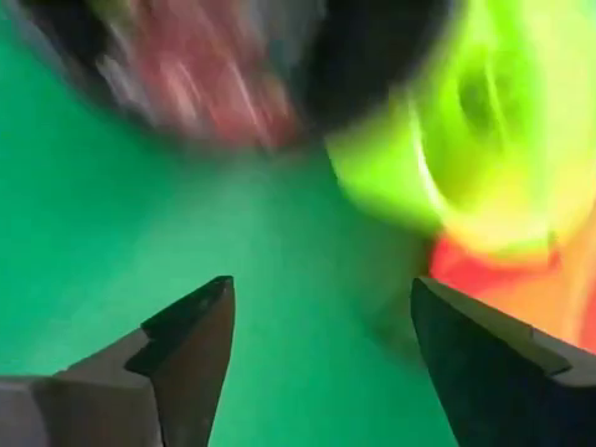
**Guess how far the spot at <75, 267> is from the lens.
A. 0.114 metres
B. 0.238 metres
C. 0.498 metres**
B. 0.238 metres

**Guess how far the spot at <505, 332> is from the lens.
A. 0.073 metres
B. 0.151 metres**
A. 0.073 metres

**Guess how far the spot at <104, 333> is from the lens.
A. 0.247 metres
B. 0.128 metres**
A. 0.247 metres

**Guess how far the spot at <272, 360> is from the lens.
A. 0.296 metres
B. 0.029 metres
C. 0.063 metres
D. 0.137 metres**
A. 0.296 metres

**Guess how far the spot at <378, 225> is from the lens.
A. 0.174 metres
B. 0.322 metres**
B. 0.322 metres

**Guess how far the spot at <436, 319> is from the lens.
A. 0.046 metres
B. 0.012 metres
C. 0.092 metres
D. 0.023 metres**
C. 0.092 metres

